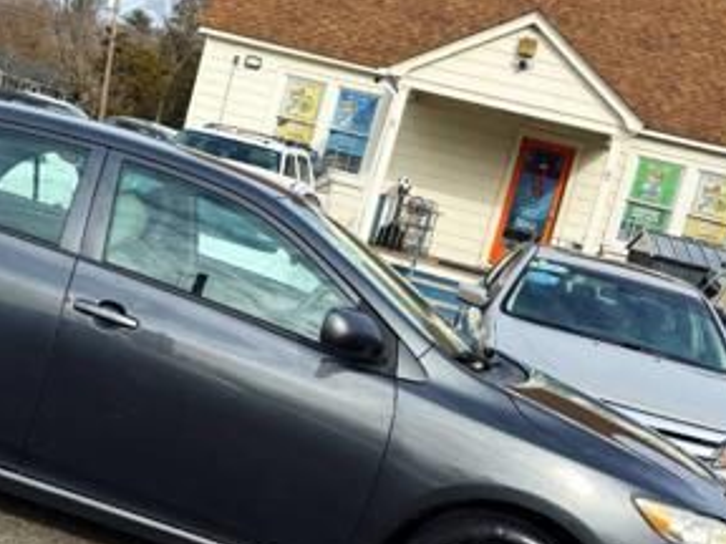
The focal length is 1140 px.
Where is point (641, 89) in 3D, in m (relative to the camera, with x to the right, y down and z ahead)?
(4.94, -3.30, 21.31)

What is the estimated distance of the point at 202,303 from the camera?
12.8ft

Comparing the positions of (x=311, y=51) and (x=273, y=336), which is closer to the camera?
(x=273, y=336)

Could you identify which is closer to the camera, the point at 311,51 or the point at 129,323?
the point at 129,323

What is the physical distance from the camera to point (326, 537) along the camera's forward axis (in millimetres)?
3845

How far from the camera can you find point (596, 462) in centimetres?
386

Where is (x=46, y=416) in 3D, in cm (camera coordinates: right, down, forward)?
(-110, 51, 386)

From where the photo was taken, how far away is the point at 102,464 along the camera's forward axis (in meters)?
3.87

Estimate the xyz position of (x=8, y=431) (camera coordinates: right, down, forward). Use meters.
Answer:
(-1.24, 0.57, 3.90)

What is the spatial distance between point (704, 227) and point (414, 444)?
17861 mm

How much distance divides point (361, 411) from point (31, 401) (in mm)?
1142

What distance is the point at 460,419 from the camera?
3839 millimetres

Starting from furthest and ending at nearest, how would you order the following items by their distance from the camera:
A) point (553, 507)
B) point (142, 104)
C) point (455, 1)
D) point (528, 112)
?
1. point (142, 104)
2. point (455, 1)
3. point (528, 112)
4. point (553, 507)

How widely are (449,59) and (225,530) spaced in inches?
616

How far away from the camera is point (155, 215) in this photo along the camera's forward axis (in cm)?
403

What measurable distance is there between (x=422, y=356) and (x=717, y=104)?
18.5 m

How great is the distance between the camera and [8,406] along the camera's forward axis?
388 cm

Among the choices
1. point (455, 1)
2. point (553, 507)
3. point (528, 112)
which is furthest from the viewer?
point (455, 1)

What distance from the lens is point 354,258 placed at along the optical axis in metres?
4.30

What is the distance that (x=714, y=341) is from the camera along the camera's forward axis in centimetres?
812

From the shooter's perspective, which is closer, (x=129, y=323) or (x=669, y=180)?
(x=129, y=323)

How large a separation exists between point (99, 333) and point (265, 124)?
1752 centimetres

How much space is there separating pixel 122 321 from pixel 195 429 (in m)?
0.44
